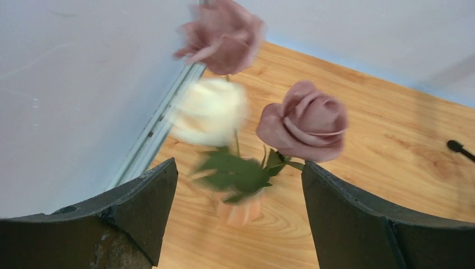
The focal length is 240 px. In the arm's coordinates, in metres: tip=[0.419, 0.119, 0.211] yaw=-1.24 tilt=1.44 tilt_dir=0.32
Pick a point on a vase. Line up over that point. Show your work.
Vase: at (240, 213)
Going straight down, the gripper lands at: (230, 215)
Offset right in the picture ≈ 0.009 m
Offset up in the picture ≈ 0.000 m
Picture right, in the arm's axes = (cos(yaw), sin(yaw)) = (cos(-1.24), sin(-1.24)) = (0.325, -0.946)
Picture up, in the arm's axes = (-sin(yaw), cos(yaw)) = (0.946, 0.325)
Move = offset right * picture right + offset up * picture up = 0.009 * (0.325, -0.946) + 0.000 * (0.946, 0.325) = (0.003, -0.009) m
Goal = tip + move = (0.419, 0.119) + (0.003, -0.009) = (0.422, 0.110) m
Distance to move = sqrt(0.003^2 + (-0.009)^2) = 0.009 m
Lined up before moving (within 0.02 m)? 0.009 < 0.02, so yes
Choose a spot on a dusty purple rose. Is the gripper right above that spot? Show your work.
Dusty purple rose: at (302, 126)
Going straight down, the gripper lands at: (230, 215)
Offset right in the picture ≈ 0.038 m
Offset up in the picture ≈ 0.021 m
Picture right, in the arm's axes = (cos(yaw), sin(yaw)) = (cos(-1.24), sin(-1.24)) = (0.325, -0.946)
Picture up, in the arm's axes = (-sin(yaw), cos(yaw)) = (0.946, 0.325)
Move = offset right * picture right + offset up * picture up = 0.038 * (0.325, -0.946) + 0.021 * (0.946, 0.325) = (0.032, -0.029) m
Goal = tip + move = (0.419, 0.119) + (0.032, -0.029) = (0.451, 0.090) m
Distance to move = sqrt(0.032^2 + (-0.029)^2) = 0.043 m
Lined up (within 0.02 m)? 0.043 >= 0.02, so no
